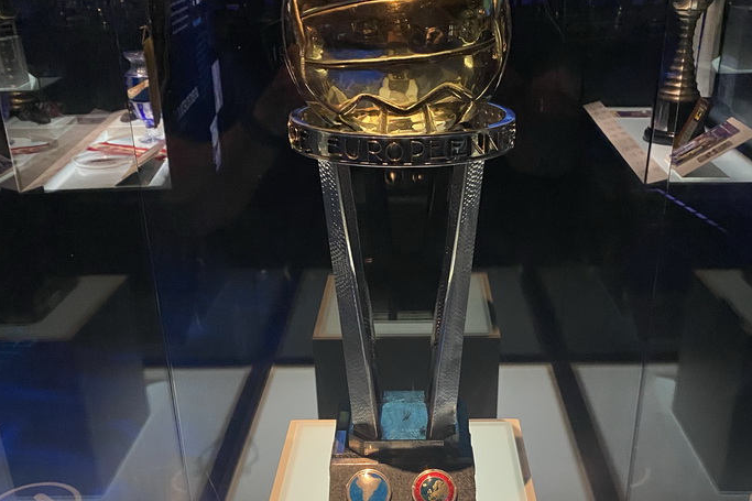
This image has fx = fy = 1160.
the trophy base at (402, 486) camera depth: 122.7 cm
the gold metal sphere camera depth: 97.4 cm
